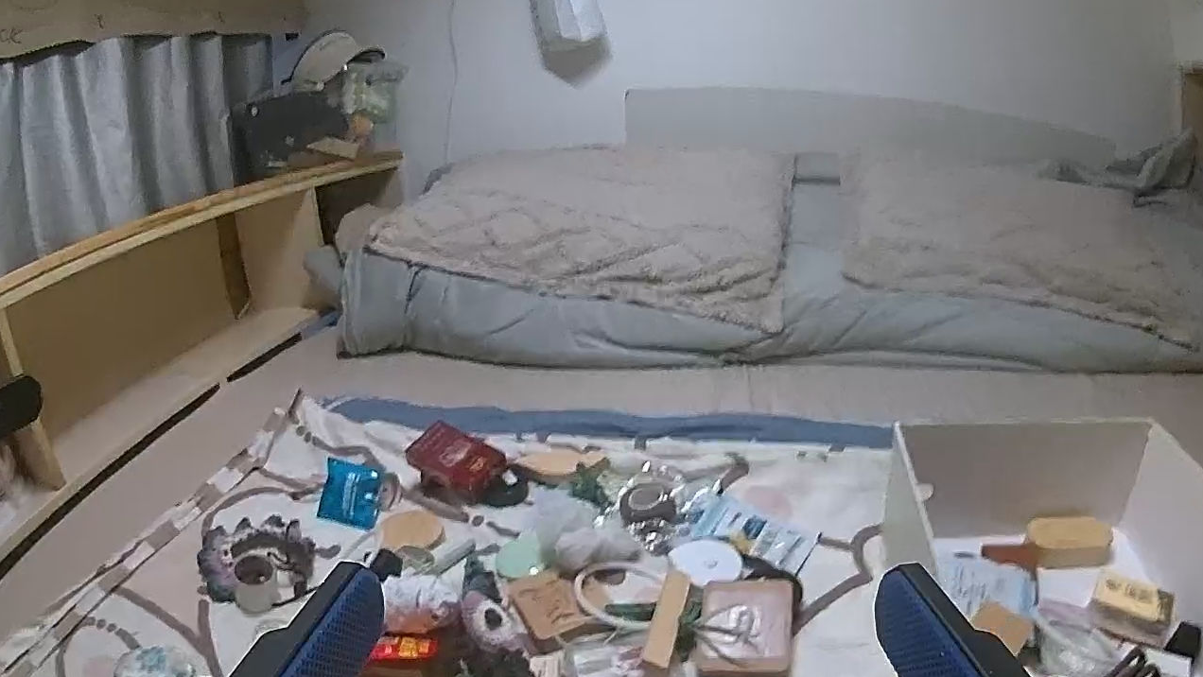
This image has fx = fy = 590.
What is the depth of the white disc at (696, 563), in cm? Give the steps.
True size: about 5.4 cm
Opposite edges: (670, 570), (739, 554)
Size in the image = sqrt((739 - 670)^2 + (570 - 554)^2) = 71 px
Depth = focal length * true size / size in the image = 590 * 5.4 / 71 = 44.9 cm
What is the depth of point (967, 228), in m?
0.758
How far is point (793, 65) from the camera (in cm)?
98.0
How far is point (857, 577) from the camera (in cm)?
40.3
